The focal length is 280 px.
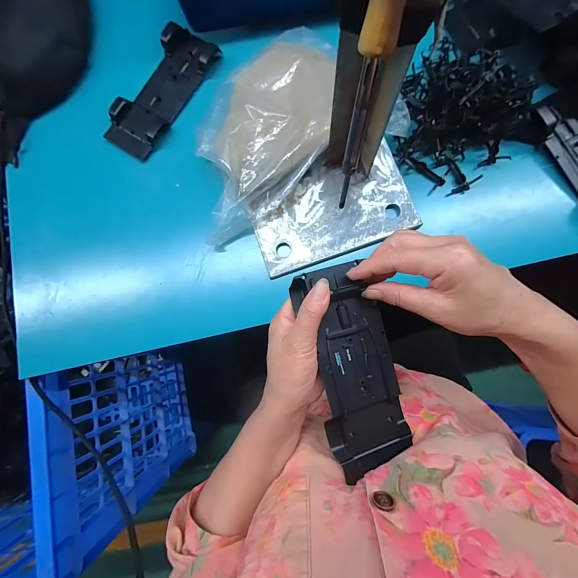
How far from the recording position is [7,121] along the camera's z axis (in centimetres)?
38.2

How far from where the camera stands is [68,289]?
370 millimetres

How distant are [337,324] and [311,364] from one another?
43 millimetres

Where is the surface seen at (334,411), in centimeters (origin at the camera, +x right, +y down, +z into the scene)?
(4.0, 10.7, 24.5)

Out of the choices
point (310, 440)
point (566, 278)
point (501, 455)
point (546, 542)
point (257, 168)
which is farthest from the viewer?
point (566, 278)

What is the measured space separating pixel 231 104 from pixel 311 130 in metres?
0.120

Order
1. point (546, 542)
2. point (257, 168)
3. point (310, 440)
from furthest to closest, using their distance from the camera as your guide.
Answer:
point (257, 168) > point (310, 440) > point (546, 542)

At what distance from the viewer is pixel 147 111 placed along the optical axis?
0.388 metres

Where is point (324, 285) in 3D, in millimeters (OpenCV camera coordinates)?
(30, -3, 234)

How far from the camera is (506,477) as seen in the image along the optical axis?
7.70 inches

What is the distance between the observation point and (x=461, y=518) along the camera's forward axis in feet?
0.588

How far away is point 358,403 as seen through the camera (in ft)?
0.826

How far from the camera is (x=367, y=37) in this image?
0.559 feet

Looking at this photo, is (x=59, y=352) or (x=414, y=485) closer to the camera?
(x=414, y=485)

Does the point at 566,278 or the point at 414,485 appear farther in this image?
the point at 566,278

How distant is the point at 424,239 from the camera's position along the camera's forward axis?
0.723 feet

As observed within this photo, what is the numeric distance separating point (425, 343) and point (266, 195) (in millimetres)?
378

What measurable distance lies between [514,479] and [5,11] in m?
0.706

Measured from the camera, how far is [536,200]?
0.339 meters

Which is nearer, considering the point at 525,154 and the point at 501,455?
the point at 501,455

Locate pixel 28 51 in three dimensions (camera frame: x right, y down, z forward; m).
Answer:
(-0.335, -0.306, 0.360)

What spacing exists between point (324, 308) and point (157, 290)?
0.777ft

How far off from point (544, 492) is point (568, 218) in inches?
12.24
